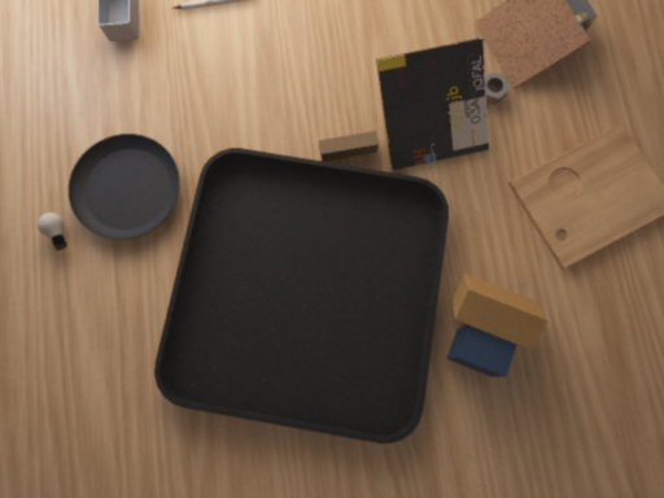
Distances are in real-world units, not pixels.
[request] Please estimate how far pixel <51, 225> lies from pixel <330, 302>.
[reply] about 13 inches
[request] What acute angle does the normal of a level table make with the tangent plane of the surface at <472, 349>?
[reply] about 90°
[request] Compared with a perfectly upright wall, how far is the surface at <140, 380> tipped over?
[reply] about 90°
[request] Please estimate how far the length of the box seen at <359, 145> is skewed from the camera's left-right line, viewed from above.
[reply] about 10°
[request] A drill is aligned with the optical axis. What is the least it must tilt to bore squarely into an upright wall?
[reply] about 77°
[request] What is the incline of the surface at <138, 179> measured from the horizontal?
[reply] about 0°
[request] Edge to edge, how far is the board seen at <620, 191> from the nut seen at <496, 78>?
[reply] about 4 inches
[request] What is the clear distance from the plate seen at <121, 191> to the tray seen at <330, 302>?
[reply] about 1 inch
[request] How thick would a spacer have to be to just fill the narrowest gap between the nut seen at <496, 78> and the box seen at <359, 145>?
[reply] about 6 inches
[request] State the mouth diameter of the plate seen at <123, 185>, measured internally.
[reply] about 5 inches
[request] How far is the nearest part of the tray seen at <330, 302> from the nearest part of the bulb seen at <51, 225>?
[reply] about 5 inches
